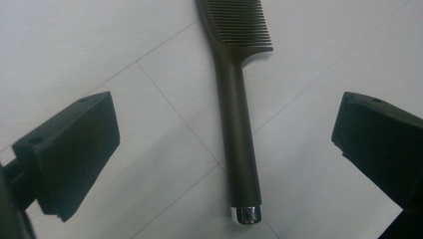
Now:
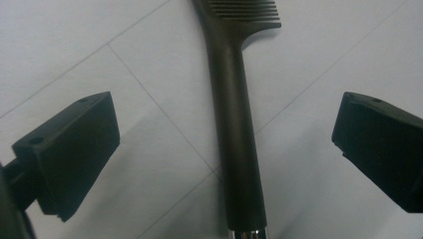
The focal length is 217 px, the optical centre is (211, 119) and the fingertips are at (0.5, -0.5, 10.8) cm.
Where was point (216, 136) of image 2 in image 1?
[222, 135]
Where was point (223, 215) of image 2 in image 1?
[227, 198]
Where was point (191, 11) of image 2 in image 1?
[202, 37]
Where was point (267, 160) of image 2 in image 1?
[264, 156]
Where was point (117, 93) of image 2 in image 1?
[143, 99]
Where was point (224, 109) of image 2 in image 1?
[228, 112]
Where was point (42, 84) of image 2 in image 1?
[84, 91]
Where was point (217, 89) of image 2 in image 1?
[223, 97]
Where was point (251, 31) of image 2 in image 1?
[250, 53]
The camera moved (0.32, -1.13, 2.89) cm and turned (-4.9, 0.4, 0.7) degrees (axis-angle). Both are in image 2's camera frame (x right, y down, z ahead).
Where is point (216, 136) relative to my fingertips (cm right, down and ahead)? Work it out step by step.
Match in image 1: (222, 135)
Lens distortion: small
Without the rotation = (222, 135) rotated by (4.9, -0.4, -0.7) degrees = (221, 116)
Shift in y = 116 - 136 = -20 px
Pixels from centre = 116 - 119 = -3 px
Depth = (focal length * move down - pixels from centre * move ahead) / shift = (217 * (-1.13) - (-3) * 2.89) / (-20) = (-245.21 - (-8.67)) / (-20) = -236.54 / (-20) = 11.8 cm
Right of the camera = (x - centre x) * depth / focal length = (216 - 211) * 11.8 / 217 = 0.3 cm
Down from the camera = (y - centre y) * depth / focal length = (136 - 119) * 11.8 / 217 = 0.9 cm
From the fingertips = (right, down, depth) - fingertips = (0.3, 0.9, 11.8) - (0.5, -0.5, 10.8) = (-0.2, 1.4, 1.0) cm
Between the fingers? maybe
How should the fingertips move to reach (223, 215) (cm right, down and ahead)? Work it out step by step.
Match in image 1: (227, 198)
Lens distortion: small
Without the rotation = (227, 198) rotated by (4.9, -0.4, -0.7) degrees = (226, 177)
Shift in y = 177 - 215 = -38 px
Pixels from centre = 177 - 119 = 58 px
Depth = (focal length * move down - pixels from centre * move ahead) / shift = (217 * (-1.13) - 58 * 2.89) / (-38) = (-245.21 - 167.62) / (-38) = -412.83 / (-38) = 10.9 cm
Right of the camera = (x - centre x) * depth / focal length = (223 - 211) * 10.9 / 217 = 0.6 cm
Down from the camera = (y - centre y) * depth / focal length = (215 - 119) * 10.9 / 217 = 4.8 cm
From the fingertips = (right, down, depth) - fingertips = (0.6, 4.8, 10.9) - (0.5, -0.5, 10.8) = (0.1, 5.3, 0.1) cm
Between the fingers? no
